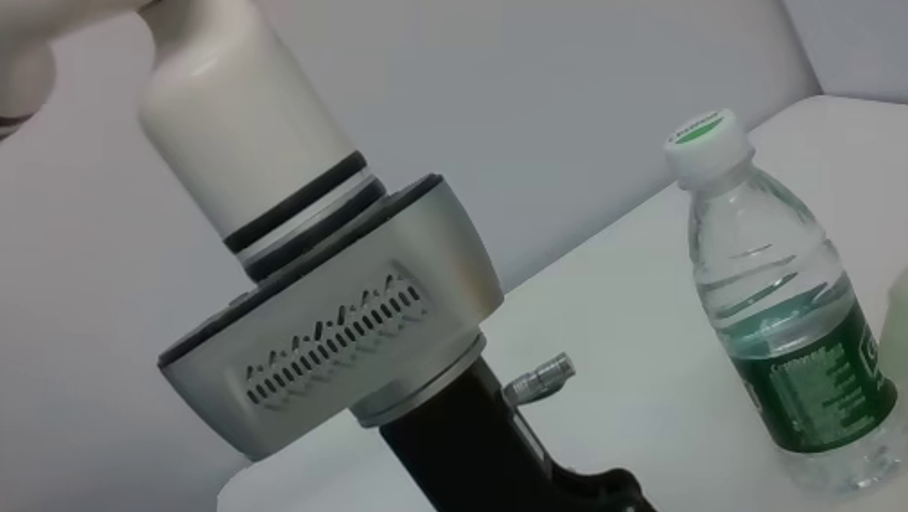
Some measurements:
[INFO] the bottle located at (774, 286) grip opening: 5.7 centimeters
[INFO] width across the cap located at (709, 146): 3.1 centimeters
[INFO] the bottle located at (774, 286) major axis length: 17.7 centimeters
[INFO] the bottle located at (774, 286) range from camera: 44.1 centimeters
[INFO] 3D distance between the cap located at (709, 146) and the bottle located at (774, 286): 6.4 centimeters
